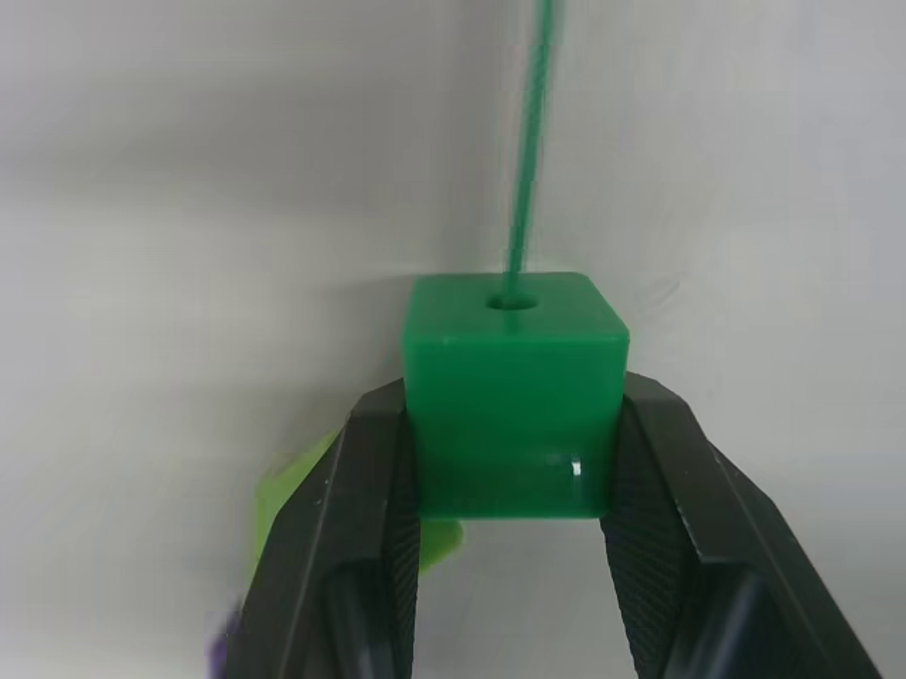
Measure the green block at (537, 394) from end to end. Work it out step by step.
Physical span ~ 2.8 cm
Edges: (407, 396), (622, 394)
Span in the image = sqrt((622 - 407)**2 + (396 - 394)**2) = 215 px
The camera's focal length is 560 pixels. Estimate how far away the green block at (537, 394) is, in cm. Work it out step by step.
Distance = focal length * physical span / span in the image = 560 * 2.8 / 215 = 7.3 cm
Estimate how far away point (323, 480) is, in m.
0.07
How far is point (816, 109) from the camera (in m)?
0.08
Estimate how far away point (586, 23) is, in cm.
7.9
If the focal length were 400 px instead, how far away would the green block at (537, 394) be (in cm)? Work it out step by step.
Distance = focal length * physical span / span in the image = 400 * 2.8 / 215 = 5.2 cm
